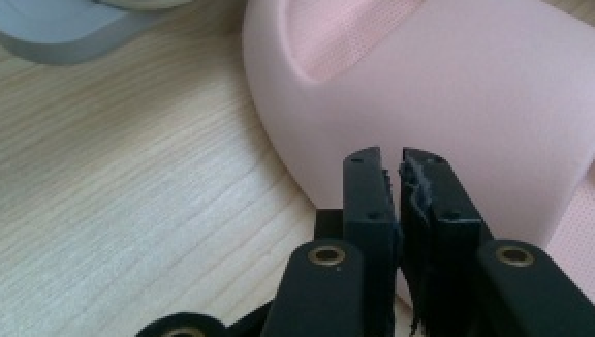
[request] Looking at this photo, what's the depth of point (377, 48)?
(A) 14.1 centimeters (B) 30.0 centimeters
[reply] (A) 14.1 centimeters
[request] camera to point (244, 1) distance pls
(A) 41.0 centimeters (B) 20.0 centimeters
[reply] (B) 20.0 centimeters
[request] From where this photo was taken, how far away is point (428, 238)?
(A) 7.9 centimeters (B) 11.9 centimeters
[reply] (A) 7.9 centimeters
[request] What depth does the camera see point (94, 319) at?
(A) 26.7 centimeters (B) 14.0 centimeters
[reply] (B) 14.0 centimeters
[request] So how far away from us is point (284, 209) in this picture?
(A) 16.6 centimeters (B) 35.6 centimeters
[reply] (A) 16.6 centimeters
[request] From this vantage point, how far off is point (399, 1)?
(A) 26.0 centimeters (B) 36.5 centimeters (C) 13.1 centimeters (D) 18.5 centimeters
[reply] (D) 18.5 centimeters
